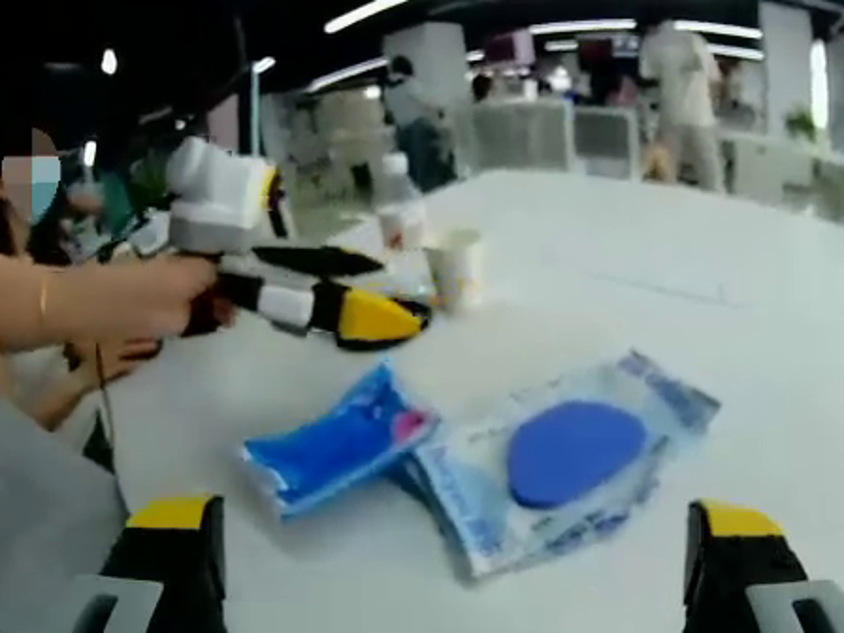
Q: Which do you think is wider in real life, the wipes pack at (500,530) or the cup?
A: wipes pack
Q: Looking through the camera, how would the blue tissue pack at (308,464) have to move, left/right, up/down and forward/back, to end up at the wipes pack at (500,530)? Measure in m.
A: 0.128 right; 0.029 down; 0.034 back
Q: Does sliding the wipes pack at (500,530) across to the cup bring it closer to the camera or take it farther from the camera?
A: farther
Q: In the wrist camera image, does the blue tissue pack at (308,464) need to be moved right or left to be at the cup?
A: right
